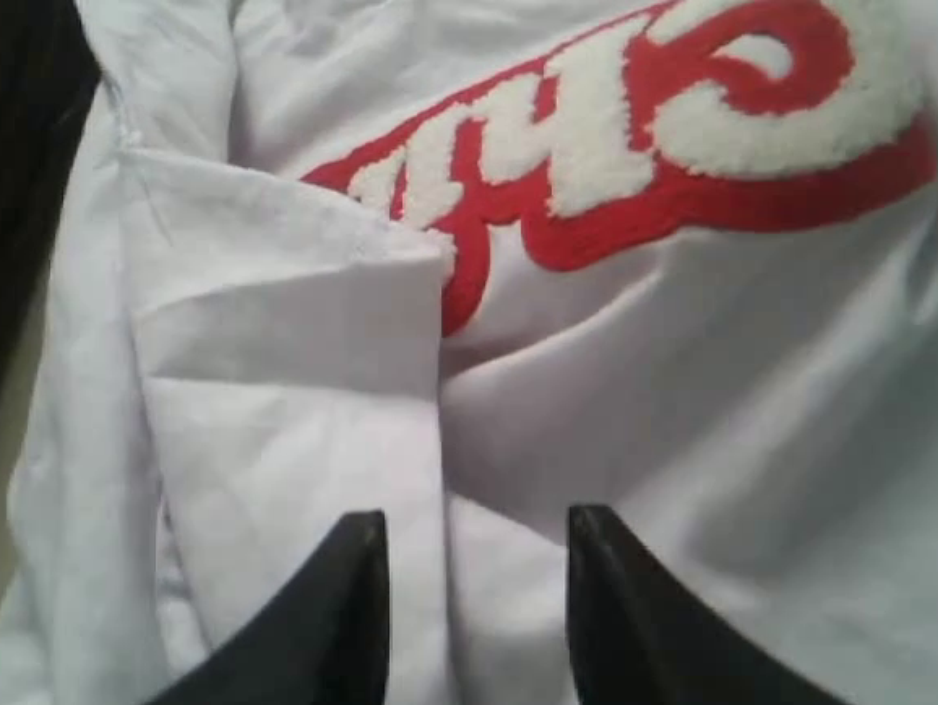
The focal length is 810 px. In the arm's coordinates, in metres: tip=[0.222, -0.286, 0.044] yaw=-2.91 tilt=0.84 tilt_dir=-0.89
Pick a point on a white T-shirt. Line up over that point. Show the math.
White T-shirt: pixel (471, 268)
Spot straight below the gripper: (571, 612)
Error right in the picture ≈ -0.022 m
Error up in the picture ≈ 0.078 m
Picture right, in the arm's axes = (cos(yaw), sin(yaw)) = (cos(-2.91), sin(-2.91)) = (-0.973, -0.230)
Picture up, in the arm's axes = (-sin(yaw), cos(yaw)) = (0.230, -0.973)
Move = error right * picture right + error up * picture up = -0.022 * (-0.973, -0.230) + 0.078 * (0.230, -0.973) = (0.039, -0.071) m
Goal = tip + move = (0.222, -0.286) + (0.039, -0.071) = (0.261, -0.357) m
Distance to move = sqrt(0.039^2 + (-0.071)^2) = 0.081 m
Lined up before the move (within 0.02 m)? 0.081 >= 0.02, so no
